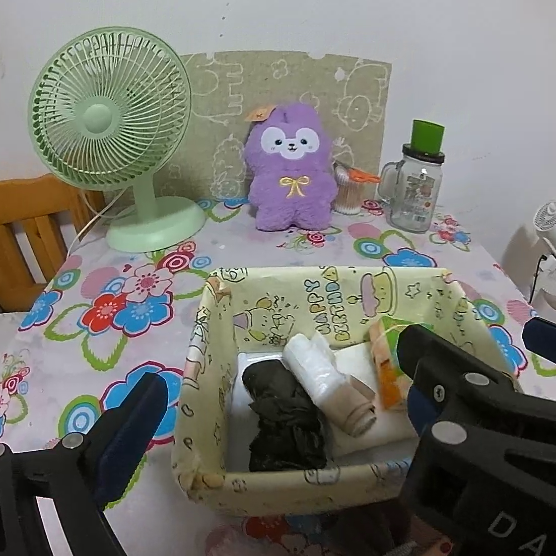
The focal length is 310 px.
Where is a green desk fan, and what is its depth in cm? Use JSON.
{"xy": [109, 114], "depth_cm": 26.0}
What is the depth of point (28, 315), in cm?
30.8
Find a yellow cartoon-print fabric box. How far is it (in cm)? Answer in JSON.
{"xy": [262, 484], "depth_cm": 10.9}
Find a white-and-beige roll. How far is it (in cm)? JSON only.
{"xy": [328, 386], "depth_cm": 20.9}
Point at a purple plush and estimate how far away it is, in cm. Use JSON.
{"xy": [290, 175], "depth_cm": 43.7}
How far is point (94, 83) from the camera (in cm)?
23.7
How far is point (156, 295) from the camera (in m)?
0.349
